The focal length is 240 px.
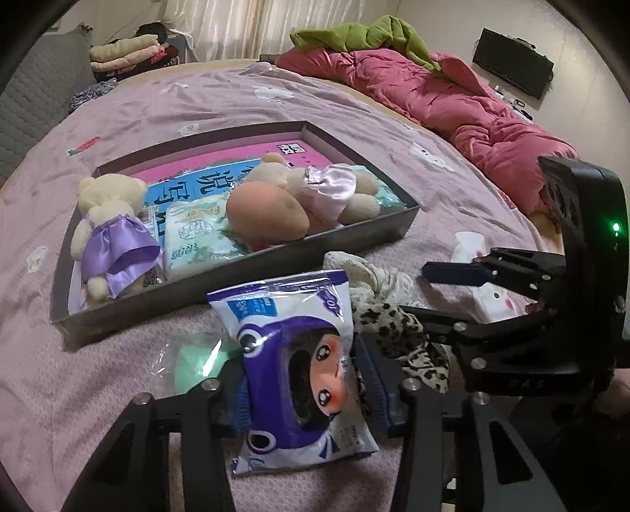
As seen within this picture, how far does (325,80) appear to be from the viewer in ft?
2.41

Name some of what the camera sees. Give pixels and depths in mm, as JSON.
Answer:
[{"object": "dark shallow box", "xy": [354, 240], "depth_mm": 177}, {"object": "purple dress", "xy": [110, 229], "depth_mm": 104}, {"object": "pink quilt", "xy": [473, 110], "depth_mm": 476}, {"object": "purple-and-white wipes packet", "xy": [299, 366], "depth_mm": 95}]

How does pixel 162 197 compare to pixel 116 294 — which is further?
pixel 162 197

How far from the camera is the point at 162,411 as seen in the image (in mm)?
60

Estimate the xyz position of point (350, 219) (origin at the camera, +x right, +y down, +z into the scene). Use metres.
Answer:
(0.026, -0.040, 0.166)

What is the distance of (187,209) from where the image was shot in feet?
0.52

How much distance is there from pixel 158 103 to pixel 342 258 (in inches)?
22.03

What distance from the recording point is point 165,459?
2.05 inches

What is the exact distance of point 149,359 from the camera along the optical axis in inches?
4.49

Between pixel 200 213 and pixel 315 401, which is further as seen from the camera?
pixel 200 213

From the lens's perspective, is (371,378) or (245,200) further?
(245,200)

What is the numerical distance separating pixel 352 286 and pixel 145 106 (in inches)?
22.99

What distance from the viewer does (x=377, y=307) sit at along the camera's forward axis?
0.13m

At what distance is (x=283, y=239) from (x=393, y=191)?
136 mm

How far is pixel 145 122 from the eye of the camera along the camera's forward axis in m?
0.29

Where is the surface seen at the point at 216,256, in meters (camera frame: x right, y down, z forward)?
(-0.056, -0.011, 0.133)

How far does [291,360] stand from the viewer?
0.09m

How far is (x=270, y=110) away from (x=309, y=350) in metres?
0.40
